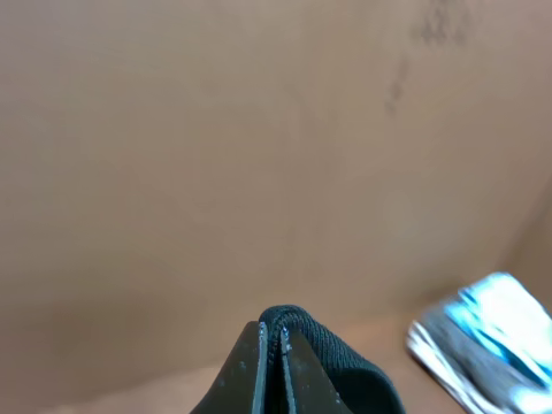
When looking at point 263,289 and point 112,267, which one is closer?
point 112,267

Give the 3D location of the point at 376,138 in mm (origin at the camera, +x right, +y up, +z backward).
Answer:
(153, 104, -567)

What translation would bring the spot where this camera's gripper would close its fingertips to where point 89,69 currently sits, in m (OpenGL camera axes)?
(-0.178, 0.166, -0.260)

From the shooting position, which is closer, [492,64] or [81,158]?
[81,158]

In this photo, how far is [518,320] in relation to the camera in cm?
77.5

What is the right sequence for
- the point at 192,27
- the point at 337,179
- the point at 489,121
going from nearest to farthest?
the point at 192,27 < the point at 337,179 < the point at 489,121

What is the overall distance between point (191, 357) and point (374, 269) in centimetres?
40.0

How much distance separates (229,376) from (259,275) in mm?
575

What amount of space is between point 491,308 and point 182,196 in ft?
2.327

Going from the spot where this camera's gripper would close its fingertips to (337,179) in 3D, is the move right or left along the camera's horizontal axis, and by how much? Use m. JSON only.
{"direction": "right", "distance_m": 0.097}

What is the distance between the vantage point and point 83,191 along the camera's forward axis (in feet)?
1.380

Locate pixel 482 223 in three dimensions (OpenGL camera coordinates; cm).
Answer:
(47.1, -3.8, -84.7)

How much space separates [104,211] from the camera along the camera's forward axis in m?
0.445

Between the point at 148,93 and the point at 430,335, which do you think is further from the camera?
the point at 430,335

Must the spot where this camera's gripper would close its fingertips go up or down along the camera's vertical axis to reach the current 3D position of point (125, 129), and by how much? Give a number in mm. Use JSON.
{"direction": "up", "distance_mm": 117}

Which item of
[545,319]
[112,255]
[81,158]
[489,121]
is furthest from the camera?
[545,319]

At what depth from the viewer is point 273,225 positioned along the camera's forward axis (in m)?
0.581

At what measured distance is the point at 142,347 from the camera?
2.017 ft

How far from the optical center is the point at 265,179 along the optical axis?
523 millimetres

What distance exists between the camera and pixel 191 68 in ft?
1.296

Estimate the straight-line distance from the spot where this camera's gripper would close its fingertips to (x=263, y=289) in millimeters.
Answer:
576

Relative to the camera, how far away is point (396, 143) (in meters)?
0.592

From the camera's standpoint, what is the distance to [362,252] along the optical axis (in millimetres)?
726

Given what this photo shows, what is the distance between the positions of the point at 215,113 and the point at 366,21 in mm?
214

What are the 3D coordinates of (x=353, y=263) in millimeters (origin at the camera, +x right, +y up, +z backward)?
(152, -111, -733)

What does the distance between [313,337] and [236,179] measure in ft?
1.362

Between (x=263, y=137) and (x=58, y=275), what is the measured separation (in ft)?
1.033
